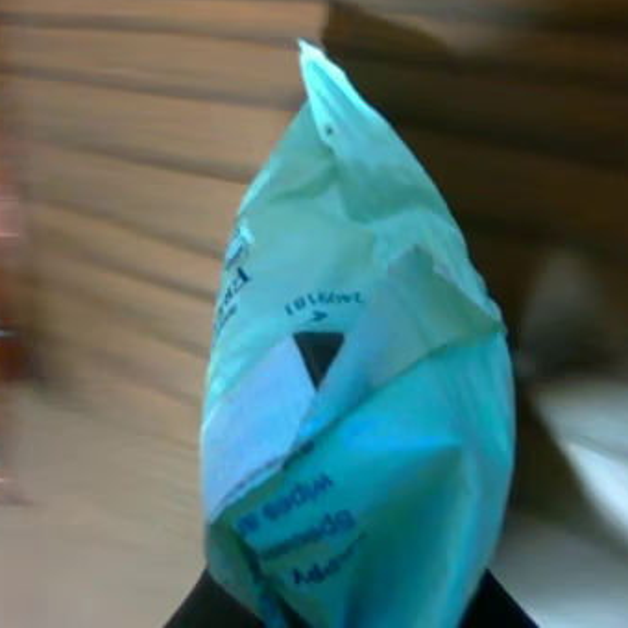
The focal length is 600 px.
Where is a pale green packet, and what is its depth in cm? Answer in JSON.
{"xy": [359, 460], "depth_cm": 5.5}
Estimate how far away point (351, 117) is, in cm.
7.3
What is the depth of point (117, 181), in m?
0.102
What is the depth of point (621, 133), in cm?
6.8
